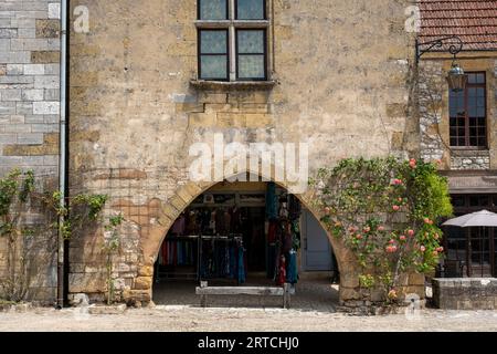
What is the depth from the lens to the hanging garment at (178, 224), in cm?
1309.4
